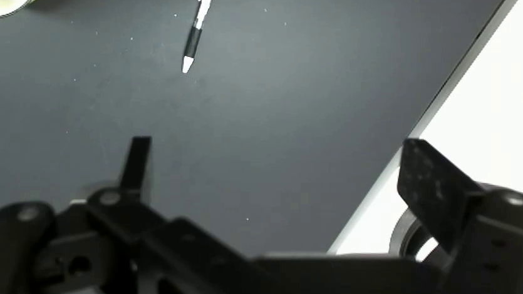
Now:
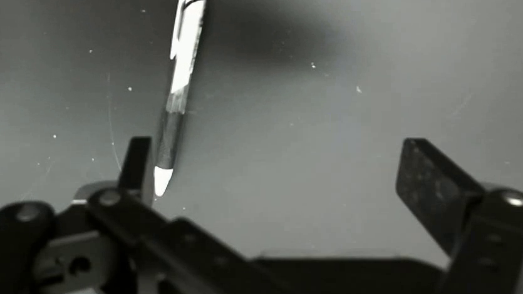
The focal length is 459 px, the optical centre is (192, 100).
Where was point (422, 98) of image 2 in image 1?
[314, 30]
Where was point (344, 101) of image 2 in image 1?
[279, 29]
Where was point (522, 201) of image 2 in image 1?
on the gripper
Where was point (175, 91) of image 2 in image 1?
[199, 17]
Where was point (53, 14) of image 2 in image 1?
out of view
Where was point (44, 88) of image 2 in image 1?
[129, 11]
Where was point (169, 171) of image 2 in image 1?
[191, 60]
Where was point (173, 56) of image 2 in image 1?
out of view
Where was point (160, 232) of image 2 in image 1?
on the gripper
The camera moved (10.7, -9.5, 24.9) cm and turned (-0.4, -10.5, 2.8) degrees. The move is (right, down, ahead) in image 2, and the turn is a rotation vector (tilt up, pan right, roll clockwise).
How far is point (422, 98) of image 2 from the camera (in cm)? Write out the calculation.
In image 1: (314, 30)
Lens distortion: small
With the camera's turn undone = (314, 30) rotated by (0.4, 10.5, -2.8) degrees = (406, 13)
Shift in y = 13 − 98 = -85 px
Pixels from centre = 13 − 100 = -87 px
Depth = (focal length × move down − pixels from centre × move ahead) / shift = (459 × (-9.5) − (-87) × 24.9) / (-85) = (-4360.5 − (-2166.3)) / (-85) = -2194.2 / (-85) = 25.8 cm
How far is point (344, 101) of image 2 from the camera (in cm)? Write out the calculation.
In image 1: (279, 29)
Lens distortion: small
With the camera's turn undone = (279, 29) rotated by (0.4, 10.5, -2.8) degrees = (367, 15)
Shift in y = 15 − 101 = -86 px
Pixels from centre = 15 − 100 = -85 px
Depth = (focal length × move down − pixels from centre × move ahead) / shift = (459 × (-9.5) − (-85) × 24.9) / (-86) = (-4360.5 − (-2116.5)) / (-86) = -2244 / (-86) = 26.1 cm
